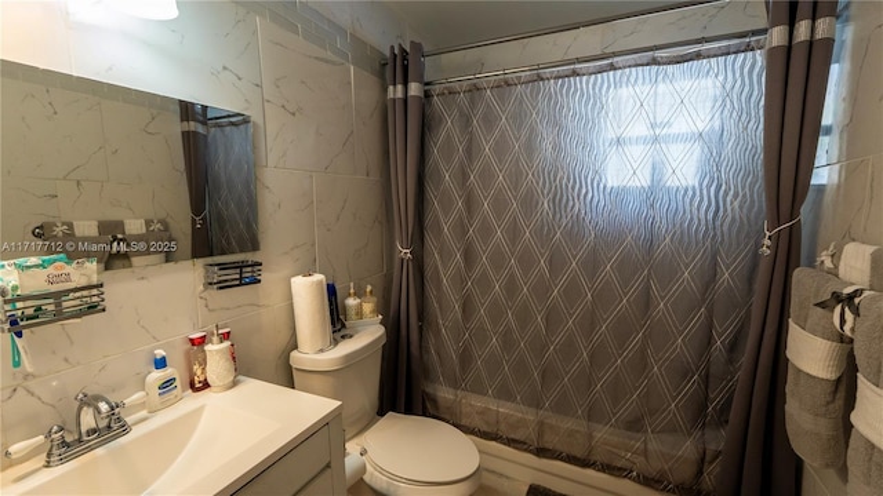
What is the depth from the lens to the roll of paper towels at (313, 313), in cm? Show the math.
Edges: (306, 274), (315, 353)
True span across the line of sight ≈ 27.3 cm
Span in pixels = √((315 - 306)² + (353 - 274)²) = 80 px
Focal length ≈ 370 px
Depth = focal length × true span / span in pixels = 370 × 27.3 / 80 = 126.3 cm
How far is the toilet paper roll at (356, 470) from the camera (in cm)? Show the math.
Edges: (350, 452), (353, 485)
True span across the line of sight ≈ 10.6 cm
Span in pixels = √((353 - 350)² + (485 - 452)²) = 33 px
Depth = focal length × true span / span in pixels = 370 × 10.6 / 33 = 118.8 cm
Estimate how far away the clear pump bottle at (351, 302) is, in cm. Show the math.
Edges: (351, 282), (353, 321)
True span across the line of sight ≈ 16.2 cm
Span in pixels = √((353 - 351)² + (321 - 282)²) = 39 px
Depth = focal length × true span / span in pixels = 370 × 16.2 / 39 = 153.7 cm
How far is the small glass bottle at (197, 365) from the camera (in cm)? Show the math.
Edges: (196, 332), (199, 391)
True span across the line of sight ≈ 17.0 cm
Span in pixels = √((199 - 196)² + (391 - 332)²) = 59 px
Depth = focal length × true span / span in pixels = 370 × 17.0 / 59 = 106.6 cm
